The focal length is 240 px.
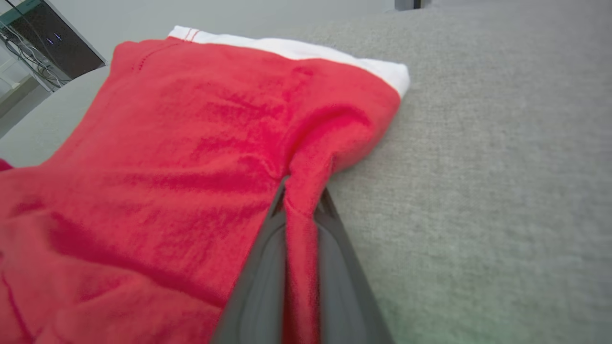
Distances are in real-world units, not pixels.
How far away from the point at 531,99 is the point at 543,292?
0.306 feet

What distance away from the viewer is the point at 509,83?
0.121 metres

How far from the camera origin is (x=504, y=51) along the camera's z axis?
0.455 feet

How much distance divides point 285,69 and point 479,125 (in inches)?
4.09

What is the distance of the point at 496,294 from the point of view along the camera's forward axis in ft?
0.234

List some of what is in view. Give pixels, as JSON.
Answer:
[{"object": "garment", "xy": [181, 157]}]

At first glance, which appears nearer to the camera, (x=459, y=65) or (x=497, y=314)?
(x=497, y=314)

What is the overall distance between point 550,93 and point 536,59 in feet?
0.112

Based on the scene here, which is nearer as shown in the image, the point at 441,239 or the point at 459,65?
the point at 441,239

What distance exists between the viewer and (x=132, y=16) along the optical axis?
609 mm

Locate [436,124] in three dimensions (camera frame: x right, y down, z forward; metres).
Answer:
(0.065, -0.022, 0.115)

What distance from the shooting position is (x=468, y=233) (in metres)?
0.083

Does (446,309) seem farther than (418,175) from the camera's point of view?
No

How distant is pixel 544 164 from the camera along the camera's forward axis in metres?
0.091

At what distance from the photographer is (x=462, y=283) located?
0.075 m

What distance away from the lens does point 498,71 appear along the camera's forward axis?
0.421ft

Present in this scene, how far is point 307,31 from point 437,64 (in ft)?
0.440

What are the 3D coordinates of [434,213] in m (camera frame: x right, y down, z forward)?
(0.051, 0.018, 0.090)
